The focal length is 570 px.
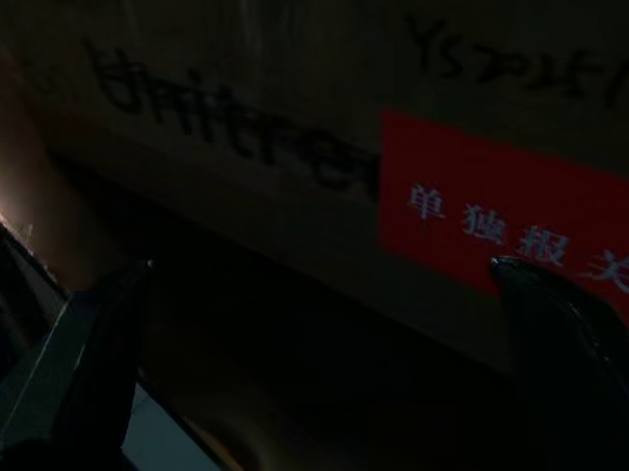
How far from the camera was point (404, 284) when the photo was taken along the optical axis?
0.20m

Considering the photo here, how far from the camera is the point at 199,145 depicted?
0.22 meters

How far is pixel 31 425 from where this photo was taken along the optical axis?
0.06 meters

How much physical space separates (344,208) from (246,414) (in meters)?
0.08

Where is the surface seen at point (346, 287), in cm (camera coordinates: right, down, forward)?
(1.2, 2.0, 22.1)

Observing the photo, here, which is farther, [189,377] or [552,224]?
[189,377]

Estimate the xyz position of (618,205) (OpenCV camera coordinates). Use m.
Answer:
(0.067, -0.007, 0.131)

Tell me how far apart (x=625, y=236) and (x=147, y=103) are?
0.17 metres

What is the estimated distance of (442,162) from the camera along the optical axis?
0.15 metres

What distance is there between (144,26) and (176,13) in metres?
0.02

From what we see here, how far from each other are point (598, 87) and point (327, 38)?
0.217 feet

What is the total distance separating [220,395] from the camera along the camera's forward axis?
199 mm

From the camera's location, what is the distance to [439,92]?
0.453 feet

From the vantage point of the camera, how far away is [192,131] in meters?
0.21

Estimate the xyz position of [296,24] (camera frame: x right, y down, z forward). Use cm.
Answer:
(-0.5, -5.8, 15.2)

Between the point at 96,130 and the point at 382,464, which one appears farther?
the point at 96,130

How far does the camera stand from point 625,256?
138 mm

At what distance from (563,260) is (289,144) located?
0.09 m

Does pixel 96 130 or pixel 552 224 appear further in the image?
pixel 96 130

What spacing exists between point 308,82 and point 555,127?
6.8 centimetres

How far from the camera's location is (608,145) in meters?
0.12
